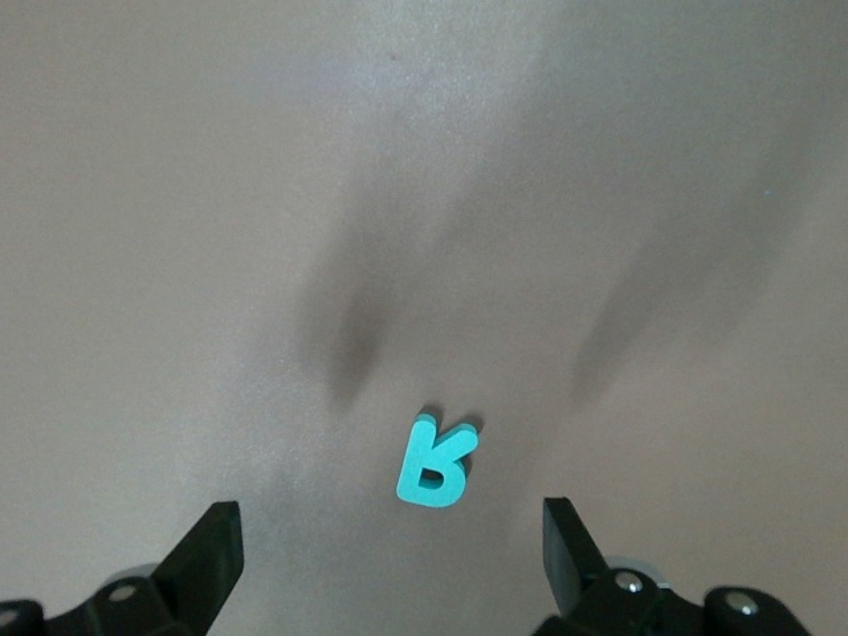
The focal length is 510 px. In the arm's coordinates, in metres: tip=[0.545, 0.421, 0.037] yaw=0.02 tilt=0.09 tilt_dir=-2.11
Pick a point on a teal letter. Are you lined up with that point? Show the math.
Teal letter: pixel (428, 453)
Going straight down, the gripper lands at: (402, 458)
Gap right in the picture ≈ 0.010 m
Gap up in the picture ≈ 0.002 m
Picture right, in the arm's axes = (cos(yaw), sin(yaw)) = (cos(0.02), sin(0.02)) = (1.000, 0.020)
Picture up, in the arm's axes = (-sin(yaw), cos(yaw)) = (-0.020, 1.000)
Move = gap right × picture right + gap up × picture up = 0.010 × (1.000, 0.020) + 0.002 × (-0.020, 1.000) = (0.010, 0.002) m
New position = tip + move = (0.545, 0.421) + (0.010, 0.002) = (0.555, 0.423) m
Length of the move = √(0.010² + 0.002²) = 0.010 m
Lined up (within 0.02 m)? 0.010 < 0.02, so yes
